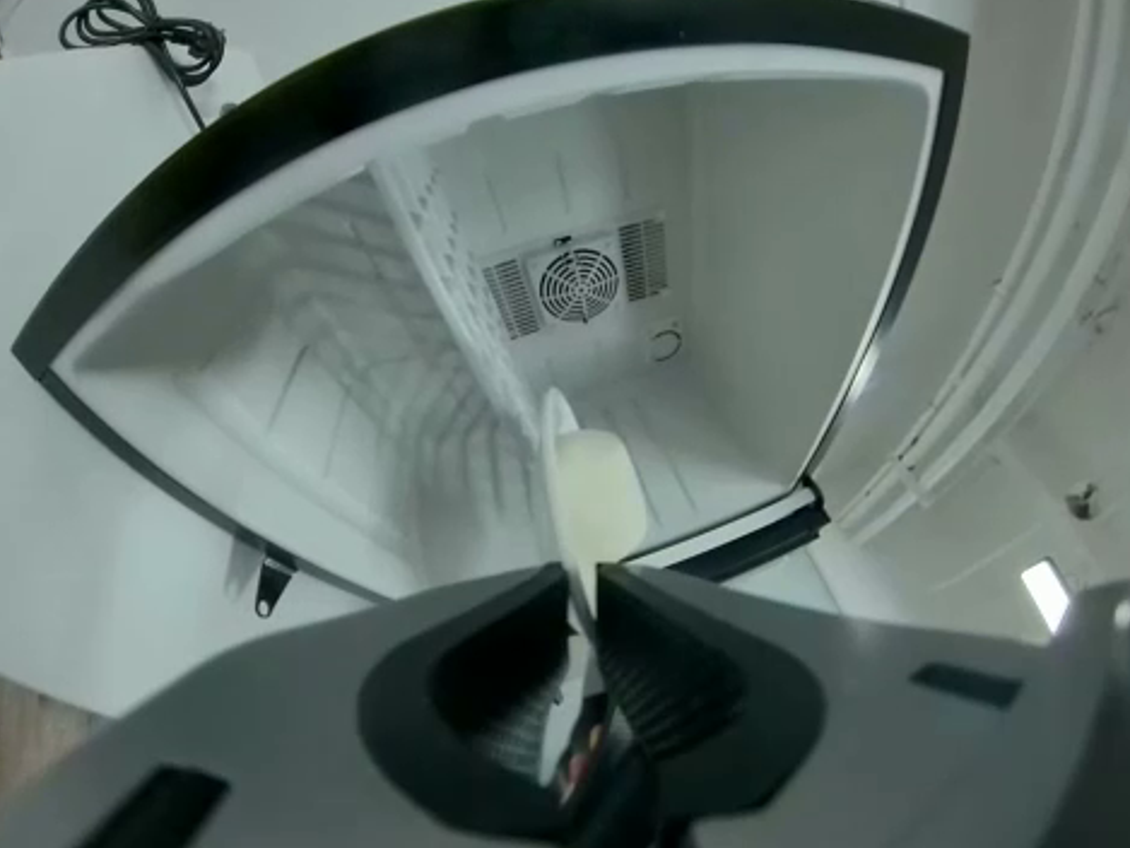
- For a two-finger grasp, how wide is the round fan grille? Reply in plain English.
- Around 77 millimetres across.
